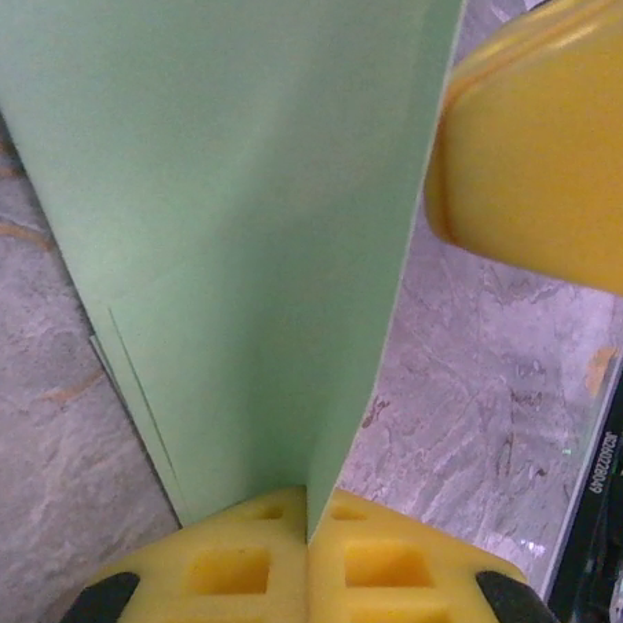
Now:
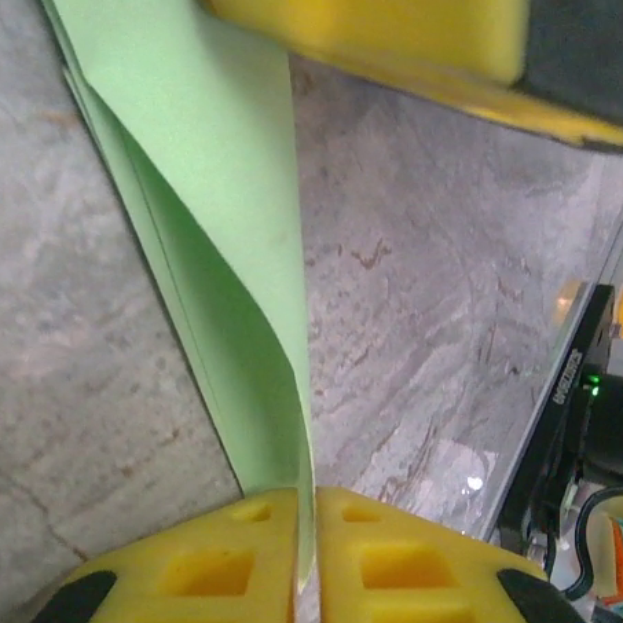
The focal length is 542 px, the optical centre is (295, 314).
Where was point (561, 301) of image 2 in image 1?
[586, 388]
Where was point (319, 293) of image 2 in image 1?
hidden
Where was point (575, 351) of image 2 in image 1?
[609, 434]
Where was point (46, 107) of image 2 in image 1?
[45, 391]
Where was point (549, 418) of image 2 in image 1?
[588, 508]
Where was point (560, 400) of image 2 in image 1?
[597, 489]
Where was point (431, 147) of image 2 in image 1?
[422, 295]
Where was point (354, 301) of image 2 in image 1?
[354, 462]
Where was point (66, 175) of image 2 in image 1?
[65, 440]
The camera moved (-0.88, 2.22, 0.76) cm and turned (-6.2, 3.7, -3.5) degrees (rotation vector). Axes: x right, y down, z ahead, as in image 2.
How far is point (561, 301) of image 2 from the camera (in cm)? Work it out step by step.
Match in image 1: (586, 388)
Lens distortion: small
With the camera's turn undone = (586, 388) rotated by (6.2, -3.7, 3.5) degrees = (537, 343)
Disparity in y = 343 − 301 = 42 px
Pixels from centre = 343 − 314 = 29 px
Depth = (focal length × move down − pixels from centre × move ahead) / disparity = (542 × 2.22 − 29 × 0.76) / 42 = (1203.24 − 22.04) / 42 = 1181.2 / 42 = 28.1 cm
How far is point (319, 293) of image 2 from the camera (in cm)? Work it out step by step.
Match in image 1: hidden, so can't triangulate
Estimated depth ≈ 10.2 cm
